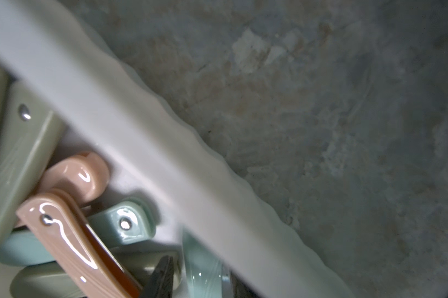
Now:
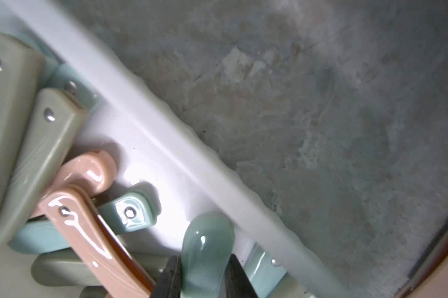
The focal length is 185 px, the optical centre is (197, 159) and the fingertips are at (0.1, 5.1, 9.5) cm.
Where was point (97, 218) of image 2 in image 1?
[85, 228]
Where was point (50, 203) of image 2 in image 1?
[30, 211]
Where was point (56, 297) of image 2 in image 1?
out of view
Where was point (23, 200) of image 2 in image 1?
[3, 209]
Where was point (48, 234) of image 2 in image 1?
[34, 245]
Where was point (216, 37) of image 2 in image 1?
[225, 16]
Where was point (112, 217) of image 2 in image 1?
[106, 229]
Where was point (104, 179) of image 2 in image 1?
[95, 186]
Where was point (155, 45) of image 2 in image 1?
[151, 28]
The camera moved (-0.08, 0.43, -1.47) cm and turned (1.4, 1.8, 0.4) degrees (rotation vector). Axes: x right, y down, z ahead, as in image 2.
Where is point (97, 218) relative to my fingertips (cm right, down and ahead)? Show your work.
Match in image 1: (85, 228)
Lens distortion: small
With the camera's turn undone = (85, 228) rotated by (-1.4, -1.8, -0.4) degrees = (76, 235)
Shift in x = 76 - 97 = -21 px
Pixels from centre = 76 - 197 = -121 px
Depth = (focal length × move right - pixels from centre × move ahead) / shift = (185 × (-0.08) - (-121) × (-1.47)) / (-21) = (-14.8 - 177.87) / (-21) = -192.67 / (-21) = 9.2 cm
Right of the camera = (x - centre x) × depth / focal length = (97 - 197) × 9.2 / 185 = -5.0 cm
Down from the camera = (y - centre y) × depth / focal length = (218 - 159) × 9.2 / 185 = 2.9 cm
Offset = (right, down, depth) - fingertips = (-5.0, 2.9, 9.2) - (0.1, 5.1, 9.5) = (-5.1, -2.2, -0.3) cm
Between the fingers? no
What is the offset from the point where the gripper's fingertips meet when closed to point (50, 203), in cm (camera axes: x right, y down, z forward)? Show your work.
Match in image 1: (30, 211)
Lens distortion: small
With the camera's turn undone = (30, 211) rotated by (-1.4, -1.8, -0.4) degrees = (18, 219)
Shift in x = 18 - 50 = -32 px
Pixels from centre = 18 - 197 = -179 px
Depth = (focal length × move right - pixels from centre × move ahead) / shift = (185 × (-0.08) - (-179) × (-1.47)) / (-32) = (-14.8 - 263.13) / (-32) = -277.93 / (-32) = 8.7 cm
Right of the camera ≈ -7.0 cm
Down from the camera ≈ 1.9 cm
Offset = (right, down, depth) - fingertips = (-7.0, 1.9, 8.7) - (0.1, 5.1, 9.5) = (-7.1, -3.2, -0.8) cm
Between the fingers? no
